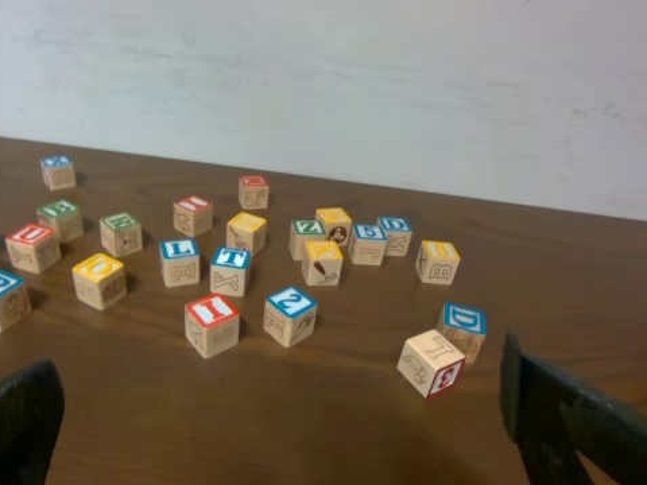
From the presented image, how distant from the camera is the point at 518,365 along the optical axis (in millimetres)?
97

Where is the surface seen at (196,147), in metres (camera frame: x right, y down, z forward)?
(-0.182, -0.136, 0.608)

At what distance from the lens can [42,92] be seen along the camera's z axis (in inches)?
22.54

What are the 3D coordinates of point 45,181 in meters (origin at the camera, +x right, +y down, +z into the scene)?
(-0.346, -0.076, 0.507)

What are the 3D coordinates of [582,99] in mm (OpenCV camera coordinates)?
(315, -176, 566)

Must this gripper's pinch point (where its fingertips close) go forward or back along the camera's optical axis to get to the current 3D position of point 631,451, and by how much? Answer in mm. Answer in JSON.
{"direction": "back", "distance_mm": 24}

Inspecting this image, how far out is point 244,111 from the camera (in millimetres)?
581

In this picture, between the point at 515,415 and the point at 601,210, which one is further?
the point at 601,210

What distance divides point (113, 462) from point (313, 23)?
497 mm

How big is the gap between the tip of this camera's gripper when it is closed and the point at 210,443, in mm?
194

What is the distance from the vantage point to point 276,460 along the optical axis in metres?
0.257

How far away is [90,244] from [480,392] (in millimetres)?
366

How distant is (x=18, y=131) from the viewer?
23.66 inches

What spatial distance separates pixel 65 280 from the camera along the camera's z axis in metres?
0.359

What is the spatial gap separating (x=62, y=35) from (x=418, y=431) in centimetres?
61.5

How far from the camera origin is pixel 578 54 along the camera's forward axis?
54.0 cm

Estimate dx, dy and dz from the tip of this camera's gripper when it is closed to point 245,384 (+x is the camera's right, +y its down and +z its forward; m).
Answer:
(-0.044, 0.064, 0.204)

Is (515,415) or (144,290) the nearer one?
(515,415)

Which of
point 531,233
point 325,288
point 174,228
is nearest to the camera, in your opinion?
point 325,288

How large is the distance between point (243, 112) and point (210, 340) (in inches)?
14.56

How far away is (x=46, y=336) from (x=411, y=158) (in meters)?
0.482

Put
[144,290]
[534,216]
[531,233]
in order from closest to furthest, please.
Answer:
[144,290], [531,233], [534,216]

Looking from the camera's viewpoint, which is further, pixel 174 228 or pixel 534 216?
pixel 534 216

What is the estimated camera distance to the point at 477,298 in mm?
430

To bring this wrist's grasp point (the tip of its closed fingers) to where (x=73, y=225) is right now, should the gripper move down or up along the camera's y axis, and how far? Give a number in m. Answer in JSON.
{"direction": "up", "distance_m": 0.051}

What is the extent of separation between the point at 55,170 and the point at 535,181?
614 millimetres

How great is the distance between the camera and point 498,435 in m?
0.299
